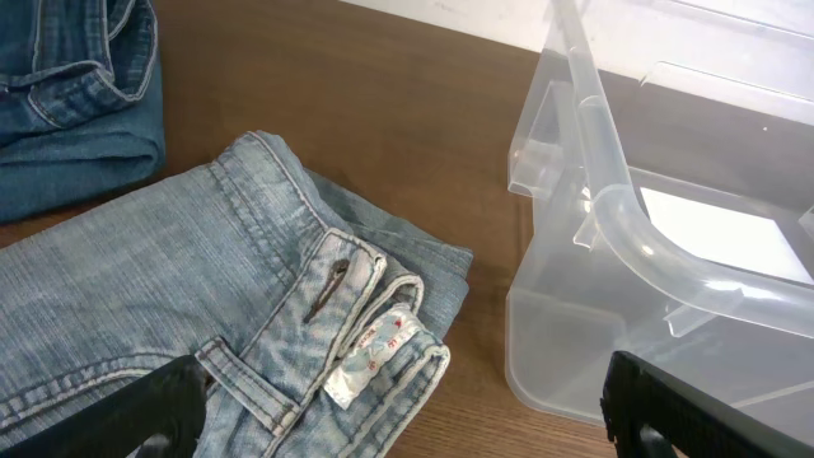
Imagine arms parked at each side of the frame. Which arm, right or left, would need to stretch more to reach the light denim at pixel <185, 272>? right
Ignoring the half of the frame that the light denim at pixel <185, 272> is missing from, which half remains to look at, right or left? left
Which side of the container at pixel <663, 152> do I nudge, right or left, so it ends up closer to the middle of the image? right
